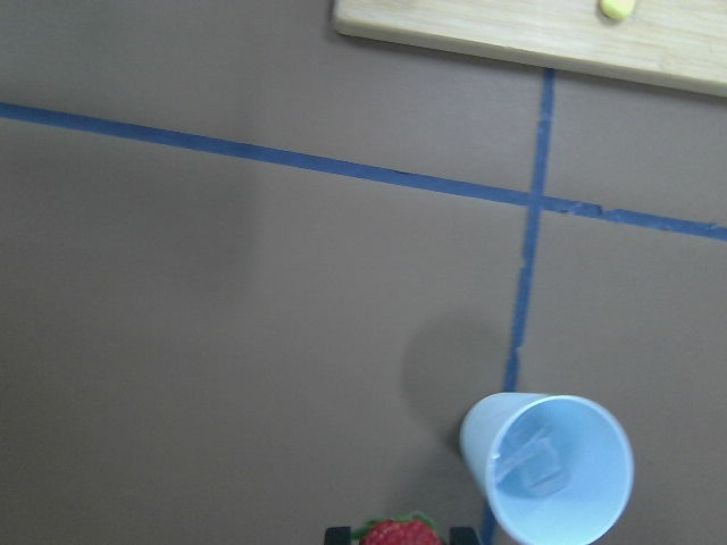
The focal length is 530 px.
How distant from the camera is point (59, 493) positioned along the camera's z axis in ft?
1.06

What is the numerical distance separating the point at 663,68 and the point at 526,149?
0.11m

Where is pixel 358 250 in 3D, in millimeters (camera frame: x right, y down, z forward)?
(-4, -17, 353)

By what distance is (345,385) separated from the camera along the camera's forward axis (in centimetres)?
34.5

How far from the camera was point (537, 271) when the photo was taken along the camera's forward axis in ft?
1.20

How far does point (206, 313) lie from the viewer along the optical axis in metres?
0.34

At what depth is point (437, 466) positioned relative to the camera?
13.64 inches

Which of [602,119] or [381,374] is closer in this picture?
[381,374]

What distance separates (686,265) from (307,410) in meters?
0.28

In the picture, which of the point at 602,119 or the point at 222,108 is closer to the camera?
the point at 222,108

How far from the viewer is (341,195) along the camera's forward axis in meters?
0.35

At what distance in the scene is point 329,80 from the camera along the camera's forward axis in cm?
36.0

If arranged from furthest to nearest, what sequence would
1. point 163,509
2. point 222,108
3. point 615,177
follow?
1. point 615,177
2. point 222,108
3. point 163,509

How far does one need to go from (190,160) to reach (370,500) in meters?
0.25

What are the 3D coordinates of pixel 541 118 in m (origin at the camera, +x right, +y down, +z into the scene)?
(0.125, -0.111, 0.373)

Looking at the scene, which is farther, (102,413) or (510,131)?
(510,131)

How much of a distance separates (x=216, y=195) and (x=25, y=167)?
0.397ft

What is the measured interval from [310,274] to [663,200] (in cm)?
25.7

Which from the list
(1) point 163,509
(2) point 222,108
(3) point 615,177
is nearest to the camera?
(1) point 163,509

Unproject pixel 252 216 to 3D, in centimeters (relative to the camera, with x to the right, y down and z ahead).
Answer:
(-7.3, -3.9, 34.8)

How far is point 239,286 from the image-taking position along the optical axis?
0.34 metres

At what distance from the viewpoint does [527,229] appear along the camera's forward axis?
0.37 metres

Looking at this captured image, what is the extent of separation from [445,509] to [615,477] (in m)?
0.11
